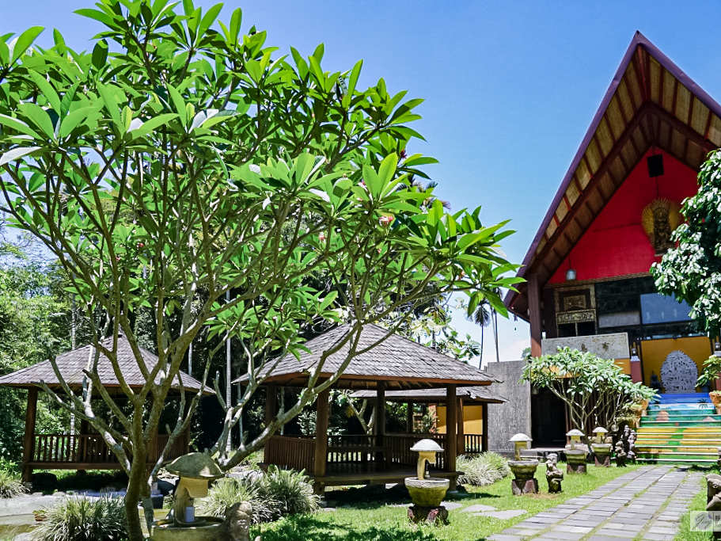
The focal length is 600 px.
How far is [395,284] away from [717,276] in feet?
28.9

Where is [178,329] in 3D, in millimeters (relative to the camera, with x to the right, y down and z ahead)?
(-7227, 2327, 24007)

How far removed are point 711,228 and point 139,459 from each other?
1163cm

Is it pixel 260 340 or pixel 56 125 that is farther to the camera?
pixel 260 340

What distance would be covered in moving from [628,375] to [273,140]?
14.8 m

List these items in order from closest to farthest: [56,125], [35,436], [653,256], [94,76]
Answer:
[56,125]
[94,76]
[35,436]
[653,256]

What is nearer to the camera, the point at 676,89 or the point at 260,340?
the point at 260,340

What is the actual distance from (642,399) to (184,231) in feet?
52.1

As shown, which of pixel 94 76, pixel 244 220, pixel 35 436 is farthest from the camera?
pixel 35 436

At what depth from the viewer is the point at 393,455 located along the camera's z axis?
1400 centimetres

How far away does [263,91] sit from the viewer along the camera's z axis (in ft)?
13.4

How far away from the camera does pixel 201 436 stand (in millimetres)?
24820

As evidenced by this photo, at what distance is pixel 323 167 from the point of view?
406cm

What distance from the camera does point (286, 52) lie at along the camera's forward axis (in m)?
4.43

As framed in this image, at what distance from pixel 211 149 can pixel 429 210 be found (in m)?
1.40

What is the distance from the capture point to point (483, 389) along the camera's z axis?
16772 mm

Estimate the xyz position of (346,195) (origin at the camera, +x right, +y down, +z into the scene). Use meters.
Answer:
(-0.09, -0.46, 3.70)

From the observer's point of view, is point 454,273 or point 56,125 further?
point 454,273

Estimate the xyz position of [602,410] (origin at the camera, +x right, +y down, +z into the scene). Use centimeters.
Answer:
(681, 394, 1675)

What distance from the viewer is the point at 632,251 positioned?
1937 cm

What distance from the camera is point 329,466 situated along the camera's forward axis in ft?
41.8

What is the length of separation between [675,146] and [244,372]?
18.5m

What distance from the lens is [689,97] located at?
52.8 feet
